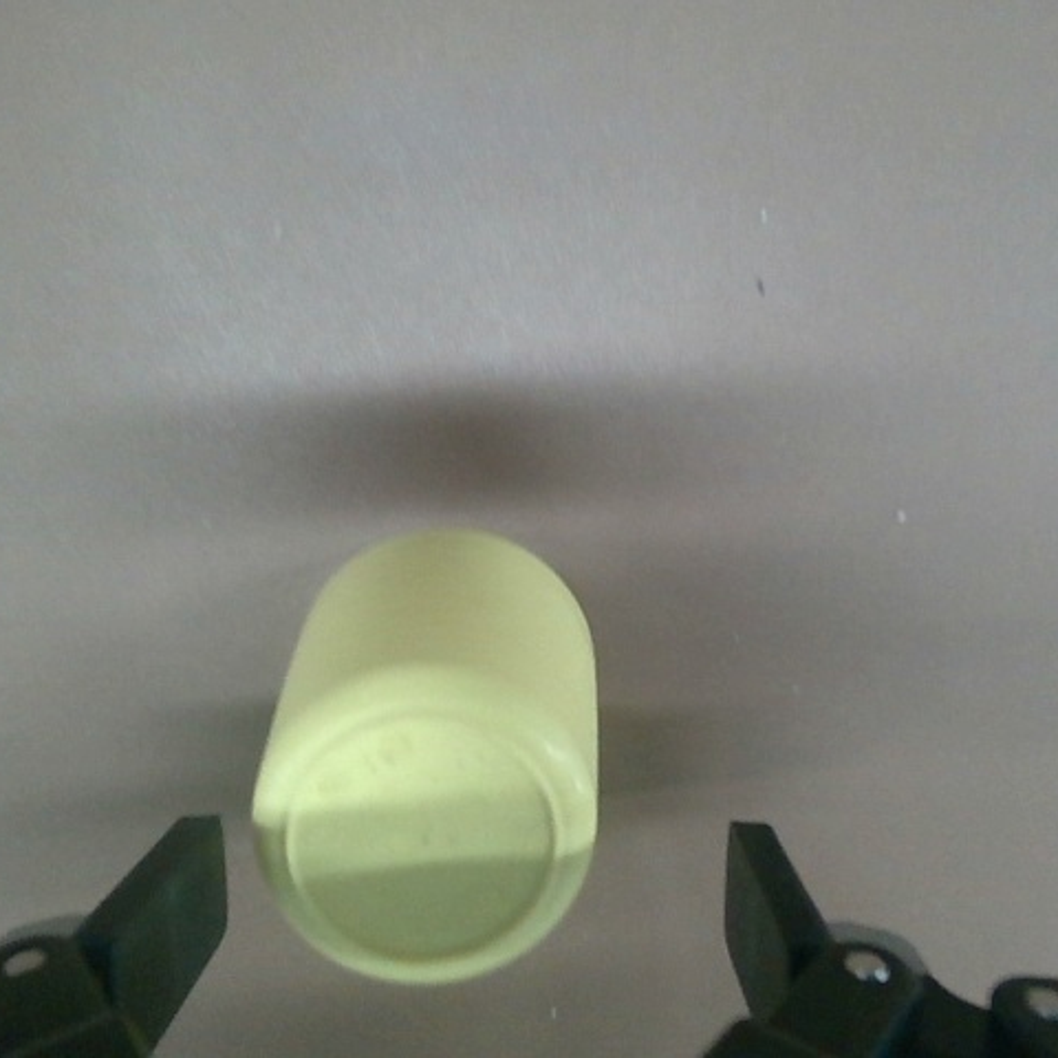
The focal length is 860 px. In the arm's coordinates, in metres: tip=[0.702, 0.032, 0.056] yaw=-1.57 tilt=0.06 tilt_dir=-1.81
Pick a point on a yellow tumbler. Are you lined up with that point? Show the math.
Yellow tumbler: pixel (426, 803)
Where the gripper would land: (484, 842)
Gap right in the picture ≈ -0.009 m
Gap up in the picture ≈ 0.021 m
Picture right, in the arm's axes = (cos(yaw), sin(yaw)) = (cos(-1.57), sin(-1.57)) = (0.001, -1.000)
Picture up, in the arm's axes = (-sin(yaw), cos(yaw)) = (1.000, 0.001)
Move = gap right × picture right + gap up × picture up = -0.009 × (0.001, -1.000) + 0.021 × (1.000, 0.001) = (0.021, 0.009) m
Target = tip + move = (0.702, 0.032) + (0.021, 0.009) = (0.723, 0.041) m
Length of the move = √(0.021² + 0.009²) = 0.023 m
Lined up (within 0.02 m)? 0.023 ≥ 0.02, so no
